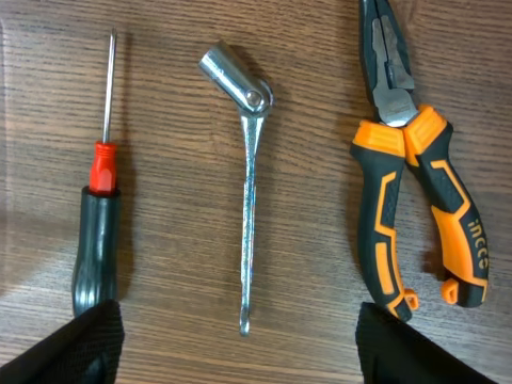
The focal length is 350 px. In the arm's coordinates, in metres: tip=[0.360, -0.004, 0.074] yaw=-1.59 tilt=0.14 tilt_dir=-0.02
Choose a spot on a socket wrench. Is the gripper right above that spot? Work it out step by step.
Socket wrench: at (248, 182)
Going straight down, the gripper lands at: (240, 215)
Error right in the picture ≈ 0.003 m
Error up in the picture ≈ 0.017 m
Picture right, in the arm's axes = (cos(yaw), sin(yaw)) = (cos(-1.59), sin(-1.59)) = (-0.019, -1.000)
Picture up, in the arm's axes = (-sin(yaw), cos(yaw)) = (1.000, -0.019)
Move = error right × picture right + error up × picture up = 0.003 × (-0.019, -1.000) + 0.017 × (1.000, -0.019) = (0.017, -0.003) m
Goal = tip + move = (0.360, -0.004) + (0.017, -0.003) = (0.377, -0.007) m
Distance to move = √(0.017² + (-0.003)²) = 0.017 m
Lined up (within 0.02 m)? 0.017 < 0.02, so yes
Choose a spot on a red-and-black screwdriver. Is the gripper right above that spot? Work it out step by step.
Red-and-black screwdriver: at (98, 230)
Going straight down, the gripper lands at: (240, 215)
Error right in the picture ≈ -0.068 m
Error up in the picture ≈ -0.005 m
Picture right, in the arm's axes = (cos(yaw), sin(yaw)) = (cos(-1.59), sin(-1.59)) = (-0.019, -1.000)
Picture up, in the arm's axes = (-sin(yaw), cos(yaw)) = (1.000, -0.019)
Move = error right × picture right + error up × picture up = -0.068 × (-0.019, -1.000) + (-0.005) × (1.000, -0.019) = (-0.004, 0.068) m
Goal = tip + move = (0.360, -0.004) + (-0.004, 0.068) = (0.356, 0.064) m
Distance to move = √((-0.004)² + 0.068²) = 0.068 m
Lined up (within 0.02 m)? 0.068 ≥ 0.02, so no
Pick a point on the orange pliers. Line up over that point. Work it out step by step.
Orange pliers: at (449, 194)
Going straight down, the gripper lands at: (240, 215)
Error right in the picture ≈ 0.092 m
Error up in the picture ≈ 0.016 m
Picture right, in the arm's axes = (cos(yaw), sin(yaw)) = (cos(-1.59), sin(-1.59)) = (-0.019, -1.000)
Picture up, in the arm's axes = (-sin(yaw), cos(yaw)) = (1.000, -0.019)
Move = error right × picture right + error up × picture up = 0.092 × (-0.019, -1.000) + 0.016 × (1.000, -0.019) = (0.014, -0.092) m
Goal = tip + move = (0.360, -0.004) + (0.014, -0.092) = (0.374, -0.096) m
Distance to move = √(0.014² + (-0.092)²) = 0.093 m
Already lined up (within 0.02 m)? 0.093 ≥ 0.02, so no
